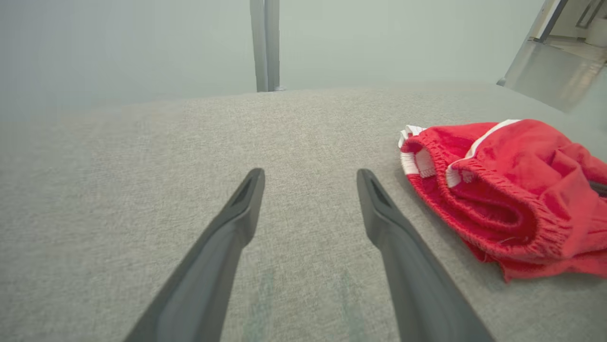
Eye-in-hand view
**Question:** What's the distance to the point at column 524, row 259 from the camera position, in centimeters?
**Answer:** Around 14.1 cm

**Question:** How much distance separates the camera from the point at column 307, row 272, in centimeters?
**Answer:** Around 14.4 cm

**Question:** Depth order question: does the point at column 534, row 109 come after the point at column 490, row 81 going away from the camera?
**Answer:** No

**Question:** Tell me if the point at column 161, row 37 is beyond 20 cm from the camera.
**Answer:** Yes

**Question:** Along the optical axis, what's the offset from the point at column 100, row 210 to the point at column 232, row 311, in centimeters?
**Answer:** Around -4.3 cm

